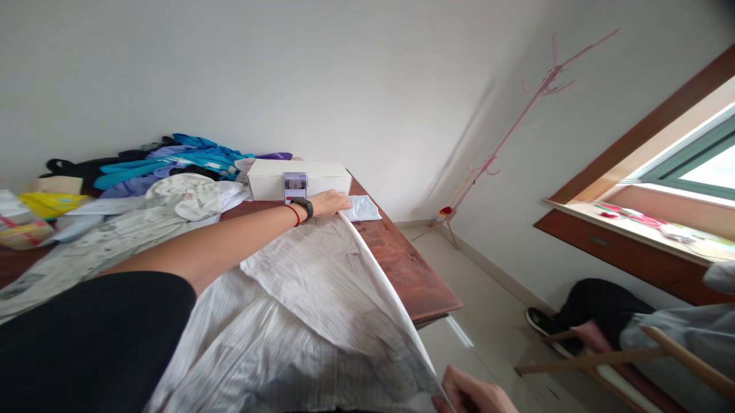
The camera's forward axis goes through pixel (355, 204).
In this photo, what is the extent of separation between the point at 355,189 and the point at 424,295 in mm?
578

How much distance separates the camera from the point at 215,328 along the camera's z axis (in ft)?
0.899

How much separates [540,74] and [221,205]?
1.702 meters

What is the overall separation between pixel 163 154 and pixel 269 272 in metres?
0.719

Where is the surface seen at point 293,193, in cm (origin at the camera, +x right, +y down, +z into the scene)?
(-20.5, -4.6, 58.3)

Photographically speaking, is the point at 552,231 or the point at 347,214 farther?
the point at 552,231

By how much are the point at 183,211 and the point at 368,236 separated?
484 mm

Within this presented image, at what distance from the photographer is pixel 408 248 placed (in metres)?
0.499

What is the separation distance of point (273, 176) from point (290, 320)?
1.602ft

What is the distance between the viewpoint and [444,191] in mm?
1480

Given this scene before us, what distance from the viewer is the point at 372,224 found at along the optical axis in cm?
57.8

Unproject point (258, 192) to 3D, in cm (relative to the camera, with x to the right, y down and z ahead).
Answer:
(-33.1, -5.0, 59.9)

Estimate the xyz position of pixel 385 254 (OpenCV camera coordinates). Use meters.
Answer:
(0.079, 0.174, 0.465)

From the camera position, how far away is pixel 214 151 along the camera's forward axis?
2.386 ft

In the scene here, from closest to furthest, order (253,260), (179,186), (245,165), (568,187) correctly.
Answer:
(253,260), (179,186), (245,165), (568,187)

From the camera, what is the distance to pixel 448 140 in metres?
1.178

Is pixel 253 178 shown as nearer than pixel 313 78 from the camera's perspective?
Yes

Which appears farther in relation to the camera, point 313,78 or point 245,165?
point 313,78

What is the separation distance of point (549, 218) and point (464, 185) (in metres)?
0.516

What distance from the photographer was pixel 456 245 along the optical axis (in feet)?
5.175

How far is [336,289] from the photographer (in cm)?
34.2

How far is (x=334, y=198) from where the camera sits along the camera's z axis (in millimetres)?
448

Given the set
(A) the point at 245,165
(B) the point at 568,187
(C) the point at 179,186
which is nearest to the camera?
(C) the point at 179,186
